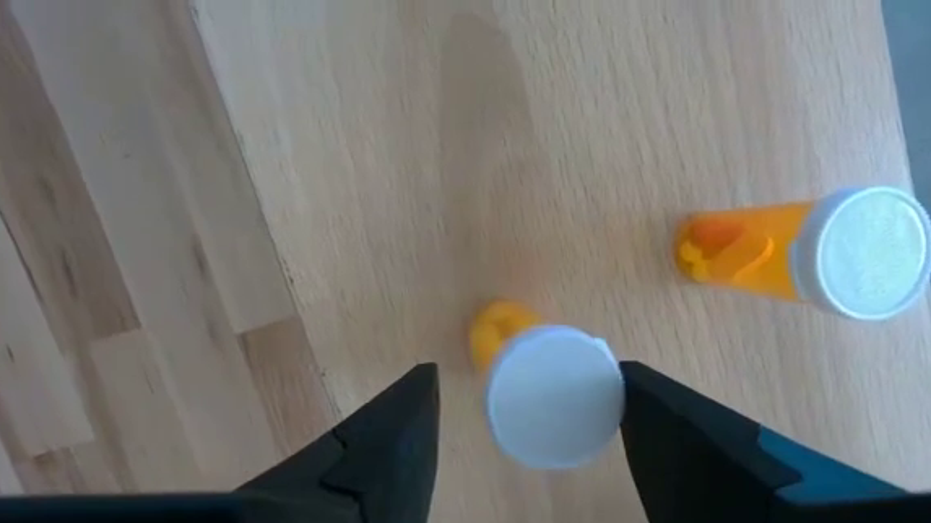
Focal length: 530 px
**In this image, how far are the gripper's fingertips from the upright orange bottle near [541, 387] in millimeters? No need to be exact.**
approximately 18 mm

